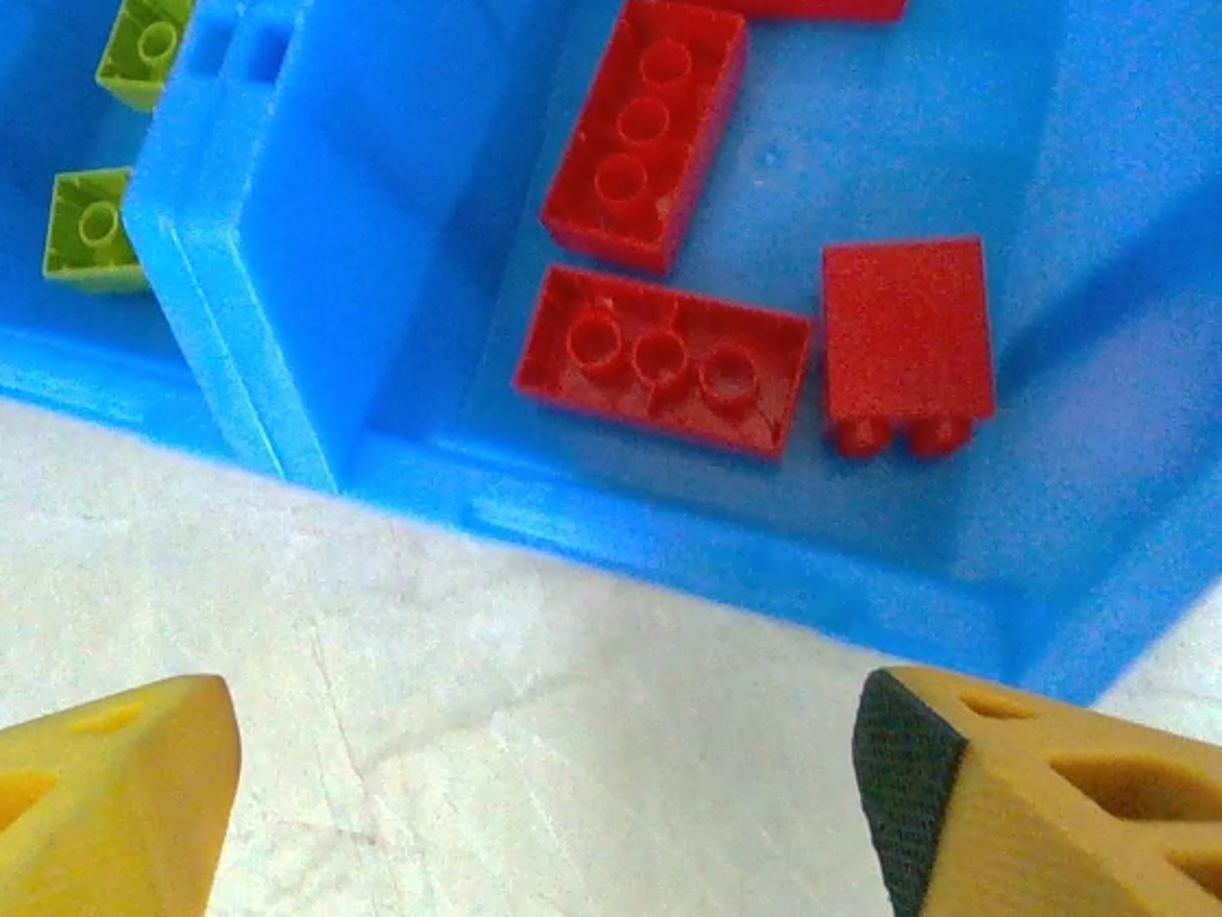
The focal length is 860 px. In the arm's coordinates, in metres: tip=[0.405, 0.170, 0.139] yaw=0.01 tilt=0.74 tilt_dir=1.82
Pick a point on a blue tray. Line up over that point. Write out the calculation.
Blue tray: pixel (349, 155)
Spot straight below the gripper: (655, 662)
Error right in the image ≈ -0.042 m
Error up in the image ≈ 0.092 m
Image right, in the arm's axes = (cos(yaw), sin(yaw)) = (cos(0.01), sin(0.01)) = (1.000, 0.010)
Image up, in the arm's axes = (-sin(yaw), cos(yaw)) = (-0.010, 1.000)
Move = error right · image right + error up · image up = -0.042 · (1.000, 0.010) + 0.092 · (-0.010, 1.000) = (-0.043, 0.092) m
Target = tip + move = (0.405, 0.170) + (-0.043, 0.092) = (0.362, 0.262) m
Length of the move = √((-0.043)² + 0.092²) = 0.102 m
Lined up already (within 0.02 m)? 0.102 ≥ 0.02, so no
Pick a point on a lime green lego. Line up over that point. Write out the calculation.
Lime green lego: pixel (144, 40)
Spot straight below the gripper: (655, 662)
Error right in the image ≈ -0.142 m
Error up in the image ≈ 0.182 m
Image right, in the arm's axes = (cos(yaw), sin(yaw)) = (cos(0.01), sin(0.01)) = (1.000, 0.010)
Image up, in the arm's axes = (-sin(yaw), cos(yaw)) = (-0.010, 1.000)
Move = error right · image right + error up · image up = -0.142 · (1.000, 0.010) + 0.182 · (-0.010, 1.000) = (-0.144, 0.181) m
Target = tip + move = (0.405, 0.170) + (-0.144, 0.181) = (0.261, 0.351) m
Length of the move = √((-0.144)² + 0.181²) = 0.231 m
Lined up already (within 0.02 m)? 0.231 ≥ 0.02, so no
